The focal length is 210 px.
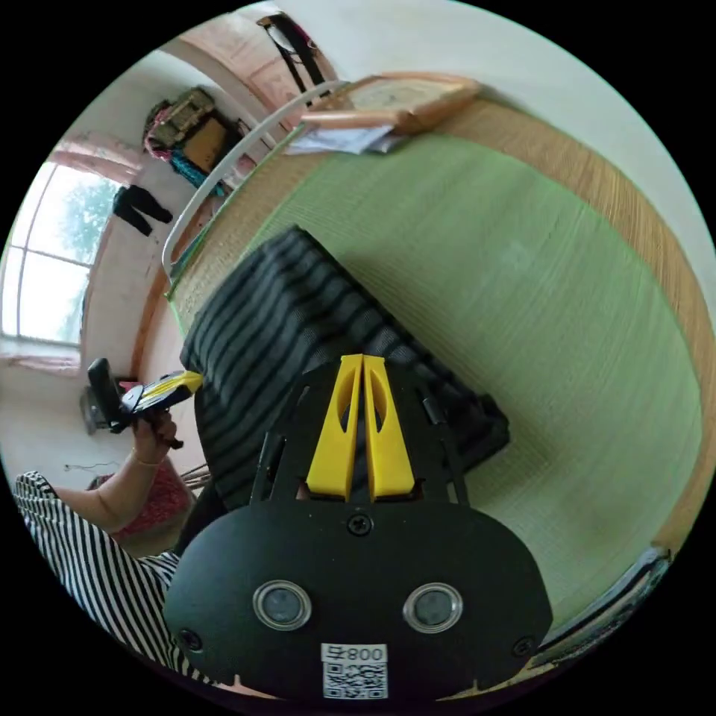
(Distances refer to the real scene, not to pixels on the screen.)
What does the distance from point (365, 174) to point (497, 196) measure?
23.2 cm

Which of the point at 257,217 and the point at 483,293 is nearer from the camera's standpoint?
the point at 483,293

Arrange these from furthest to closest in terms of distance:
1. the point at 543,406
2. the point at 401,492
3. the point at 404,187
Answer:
1. the point at 404,187
2. the point at 543,406
3. the point at 401,492

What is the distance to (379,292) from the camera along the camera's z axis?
0.868 ft

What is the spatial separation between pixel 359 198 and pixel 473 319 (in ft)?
0.887

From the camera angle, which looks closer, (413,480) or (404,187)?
(413,480)

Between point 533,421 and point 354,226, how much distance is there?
36.4cm

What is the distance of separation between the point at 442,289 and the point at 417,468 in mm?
229

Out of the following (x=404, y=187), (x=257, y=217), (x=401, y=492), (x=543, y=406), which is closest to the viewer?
(x=401, y=492)

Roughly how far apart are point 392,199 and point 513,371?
0.302 metres

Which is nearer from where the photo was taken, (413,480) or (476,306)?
(413,480)

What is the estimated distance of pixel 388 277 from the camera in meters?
0.262

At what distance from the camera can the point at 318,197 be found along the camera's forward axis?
0.320m

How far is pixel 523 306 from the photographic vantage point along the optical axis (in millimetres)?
202

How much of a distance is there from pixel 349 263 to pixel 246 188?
0.476 metres

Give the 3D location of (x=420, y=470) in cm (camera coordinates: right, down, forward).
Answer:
(2.0, 3.6, 6.4)

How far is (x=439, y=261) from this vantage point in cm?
24.1

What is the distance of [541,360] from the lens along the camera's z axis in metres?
0.191

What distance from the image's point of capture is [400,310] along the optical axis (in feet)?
0.833

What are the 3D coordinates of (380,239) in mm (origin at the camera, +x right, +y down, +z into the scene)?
(27, -177, 271)

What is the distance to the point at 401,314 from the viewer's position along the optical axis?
0.253 meters

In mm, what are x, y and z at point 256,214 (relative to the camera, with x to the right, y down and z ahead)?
(-244, -343, 377)

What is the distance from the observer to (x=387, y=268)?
10.40 inches
